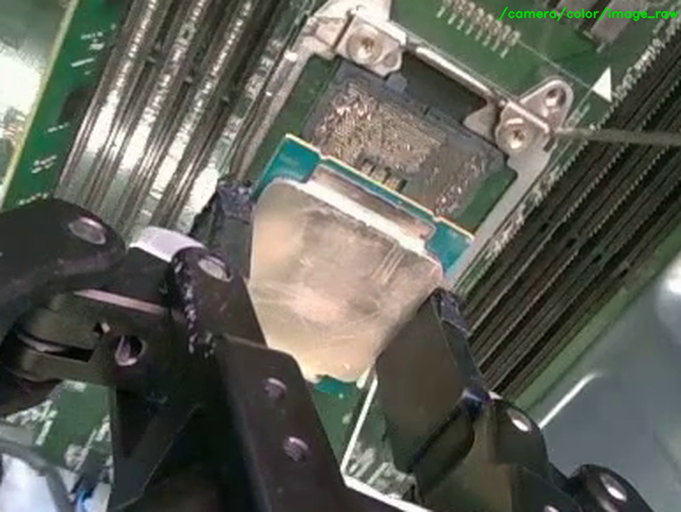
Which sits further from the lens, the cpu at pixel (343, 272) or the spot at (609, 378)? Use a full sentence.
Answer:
Of the spot at (609, 378) and the cpu at pixel (343, 272), the one farther from the camera is the spot at (609, 378).
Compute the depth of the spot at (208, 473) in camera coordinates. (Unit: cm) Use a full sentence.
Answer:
Relative to the camera, the spot at (208, 473) sits at a depth of 7.6 cm.
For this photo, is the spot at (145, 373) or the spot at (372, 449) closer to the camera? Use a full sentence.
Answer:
Measured from the camera, the closer of the spot at (145, 373) and the spot at (372, 449) is the spot at (145, 373).
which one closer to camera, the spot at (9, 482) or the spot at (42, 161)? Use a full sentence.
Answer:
When the spot at (9, 482) and the spot at (42, 161) are compared by distance to the camera, the closer is the spot at (42, 161).
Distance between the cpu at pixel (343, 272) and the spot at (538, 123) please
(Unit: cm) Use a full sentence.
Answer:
The 3D distance between the cpu at pixel (343, 272) and the spot at (538, 123) comes to 7.6 cm.
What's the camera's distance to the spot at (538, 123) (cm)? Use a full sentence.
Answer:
In camera coordinates, the spot at (538, 123) has a depth of 18.9 cm.
